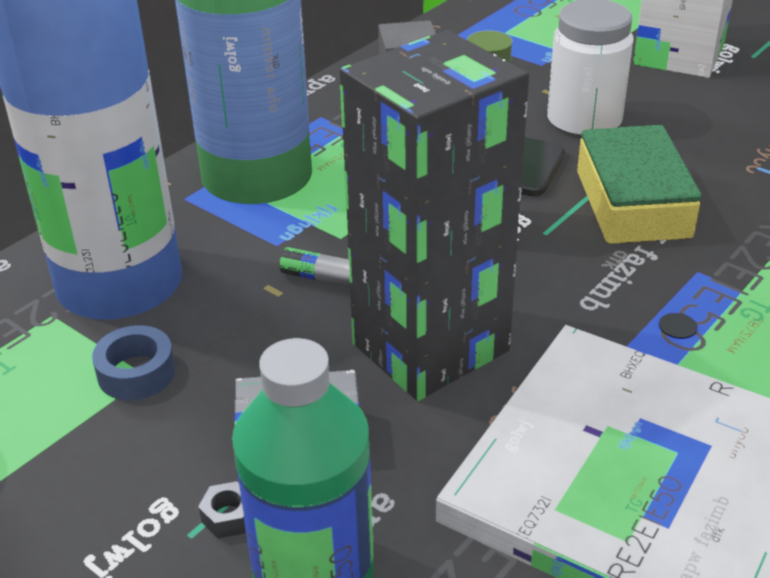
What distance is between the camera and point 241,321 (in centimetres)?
73.3

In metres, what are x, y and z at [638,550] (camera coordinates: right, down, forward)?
(0.129, 0.133, 0.558)

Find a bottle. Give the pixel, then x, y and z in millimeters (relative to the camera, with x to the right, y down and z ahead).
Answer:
(304, 471), at (-35, 81, 486)

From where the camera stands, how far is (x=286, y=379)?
1.555 ft

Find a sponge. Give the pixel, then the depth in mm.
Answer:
(637,184), 784 mm

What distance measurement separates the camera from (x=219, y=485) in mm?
604

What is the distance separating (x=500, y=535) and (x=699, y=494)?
0.358 feet

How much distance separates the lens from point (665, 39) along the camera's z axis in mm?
980

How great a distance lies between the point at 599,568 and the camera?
0.550 m

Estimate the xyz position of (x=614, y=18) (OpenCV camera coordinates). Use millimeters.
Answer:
(179, -211, 859)

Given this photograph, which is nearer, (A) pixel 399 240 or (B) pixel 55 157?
(A) pixel 399 240

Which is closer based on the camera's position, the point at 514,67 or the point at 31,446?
the point at 514,67

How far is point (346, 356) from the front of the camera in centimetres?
70.4

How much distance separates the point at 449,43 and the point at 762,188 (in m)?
0.352

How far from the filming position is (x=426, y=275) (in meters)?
0.615

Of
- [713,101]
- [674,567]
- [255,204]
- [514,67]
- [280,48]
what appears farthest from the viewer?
[713,101]

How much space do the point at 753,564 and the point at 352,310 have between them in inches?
10.98

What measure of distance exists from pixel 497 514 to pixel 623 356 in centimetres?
14.9

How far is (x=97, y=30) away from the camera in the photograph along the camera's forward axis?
61.9 centimetres
